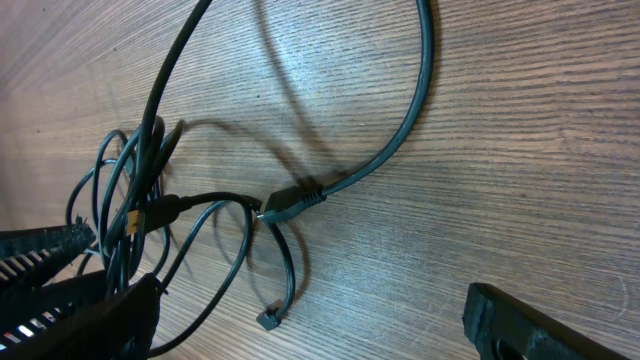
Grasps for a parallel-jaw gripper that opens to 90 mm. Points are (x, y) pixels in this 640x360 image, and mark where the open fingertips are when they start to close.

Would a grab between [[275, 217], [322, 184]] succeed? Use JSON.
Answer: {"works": true}

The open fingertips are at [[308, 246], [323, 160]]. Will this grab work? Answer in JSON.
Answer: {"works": false, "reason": "slips"}

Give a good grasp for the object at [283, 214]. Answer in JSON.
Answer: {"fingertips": [[295, 242], [299, 156]]}

